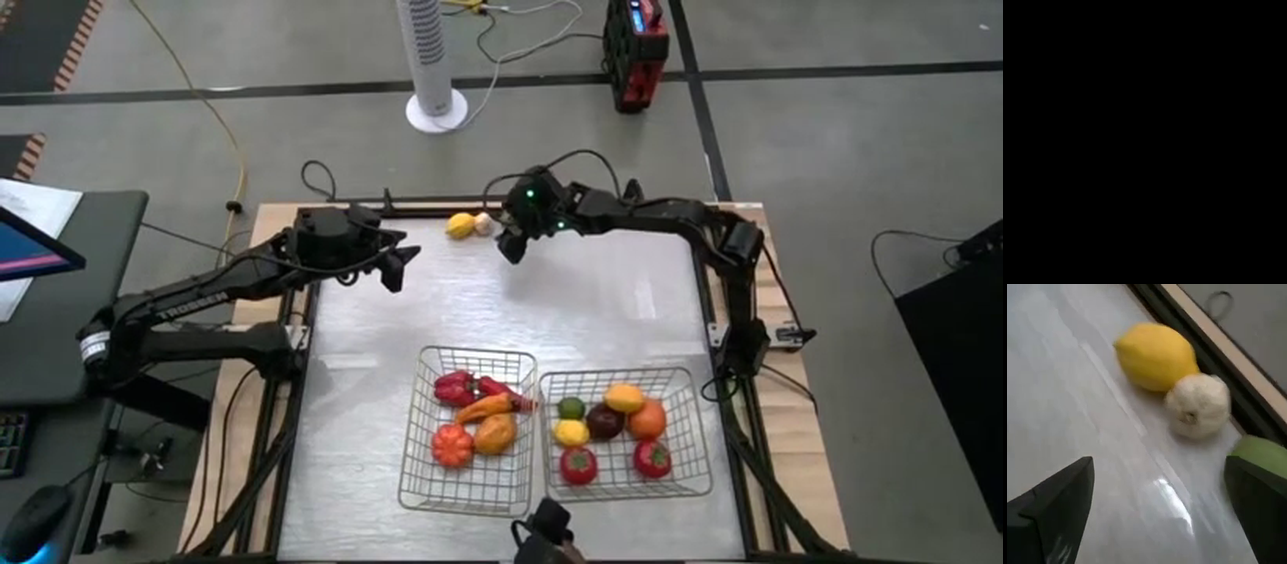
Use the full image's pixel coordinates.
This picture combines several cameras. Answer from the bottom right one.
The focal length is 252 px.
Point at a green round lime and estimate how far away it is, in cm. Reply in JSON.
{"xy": [1269, 462], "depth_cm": 15.7}
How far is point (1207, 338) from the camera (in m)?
0.24
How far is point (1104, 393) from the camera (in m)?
0.24
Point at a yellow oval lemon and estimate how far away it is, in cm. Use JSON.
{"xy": [1156, 355], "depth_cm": 20.0}
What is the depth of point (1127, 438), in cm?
22.0
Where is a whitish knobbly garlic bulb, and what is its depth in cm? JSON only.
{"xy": [1199, 406], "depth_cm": 18.2}
